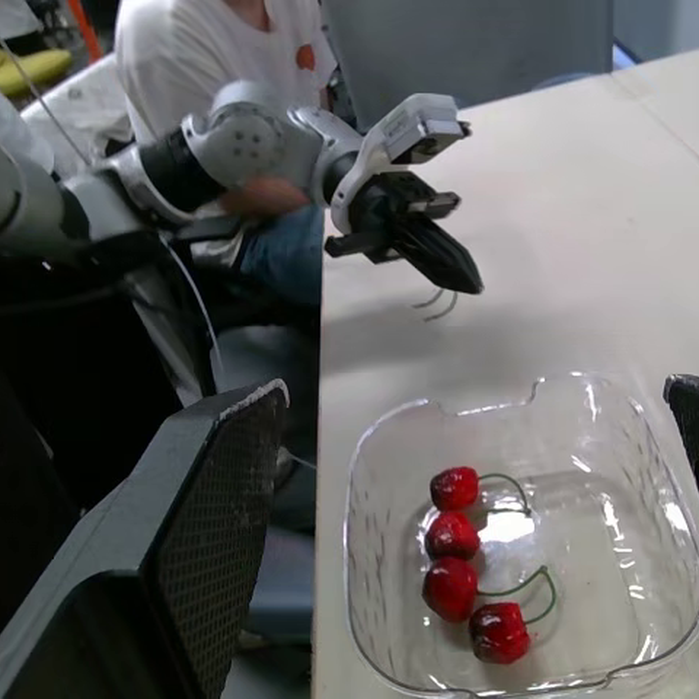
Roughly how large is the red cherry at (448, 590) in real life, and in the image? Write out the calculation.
Physical size ≈ 3.0 cm
Endpoints: (441, 616), (458, 560)
Size in the image = √((458 - 441)² + (616 - 560)²) = 59 px
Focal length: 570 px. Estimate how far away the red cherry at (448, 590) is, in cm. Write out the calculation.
Depth = focal length · physical size / size in the image = 570 · 3.0 / 59 = 29.0 cm
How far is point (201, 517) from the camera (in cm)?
6.6
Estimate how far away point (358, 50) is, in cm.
93.5
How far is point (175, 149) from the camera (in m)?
0.41
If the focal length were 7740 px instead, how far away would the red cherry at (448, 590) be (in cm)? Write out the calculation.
Depth = focal length · physical size / size in the image = 7740 · 3.0 / 59 = 393.6 cm
